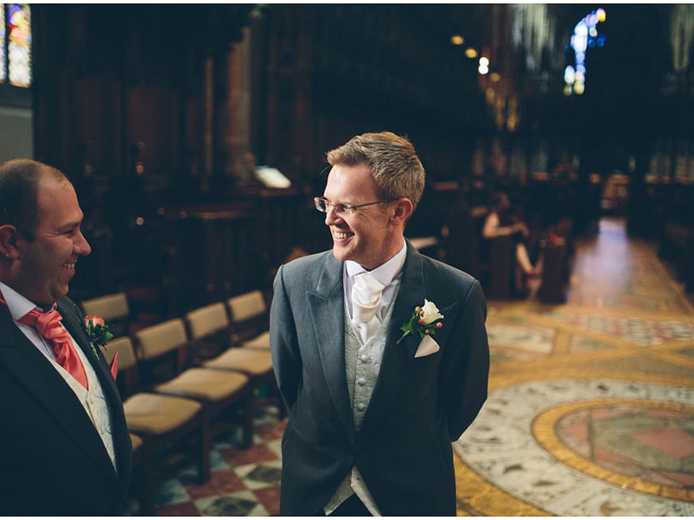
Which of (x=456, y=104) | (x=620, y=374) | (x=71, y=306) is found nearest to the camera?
(x=71, y=306)

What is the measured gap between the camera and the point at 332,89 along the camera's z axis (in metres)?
13.0

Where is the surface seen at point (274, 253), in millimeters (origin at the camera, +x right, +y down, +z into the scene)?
(-821, -73, 7584)

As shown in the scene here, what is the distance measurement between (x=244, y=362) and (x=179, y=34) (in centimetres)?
589

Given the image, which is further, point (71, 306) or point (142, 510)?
point (142, 510)

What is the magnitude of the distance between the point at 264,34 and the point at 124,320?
9.02m

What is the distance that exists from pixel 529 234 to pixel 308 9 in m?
5.50

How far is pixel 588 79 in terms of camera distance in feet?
76.4

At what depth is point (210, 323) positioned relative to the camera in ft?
15.5

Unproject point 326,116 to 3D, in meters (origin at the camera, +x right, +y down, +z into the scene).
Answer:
(-0.41, -2.87, 13.37)

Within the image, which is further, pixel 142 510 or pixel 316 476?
pixel 142 510

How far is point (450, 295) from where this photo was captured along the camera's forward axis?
68.1 inches

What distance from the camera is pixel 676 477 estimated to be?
13.2 feet

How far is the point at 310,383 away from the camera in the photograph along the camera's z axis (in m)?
1.74

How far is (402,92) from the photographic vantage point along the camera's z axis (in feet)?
53.0

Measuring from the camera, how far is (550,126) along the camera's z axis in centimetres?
2390

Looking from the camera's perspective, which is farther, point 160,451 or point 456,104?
point 456,104

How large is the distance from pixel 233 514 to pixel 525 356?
3.88m

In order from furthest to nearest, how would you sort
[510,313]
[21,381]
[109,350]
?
[510,313] → [109,350] → [21,381]

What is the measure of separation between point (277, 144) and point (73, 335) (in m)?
11.0

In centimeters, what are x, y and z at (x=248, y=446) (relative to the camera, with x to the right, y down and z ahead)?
(-64, 122, 438)

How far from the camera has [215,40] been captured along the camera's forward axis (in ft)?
28.5

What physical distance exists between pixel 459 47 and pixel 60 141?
15773mm
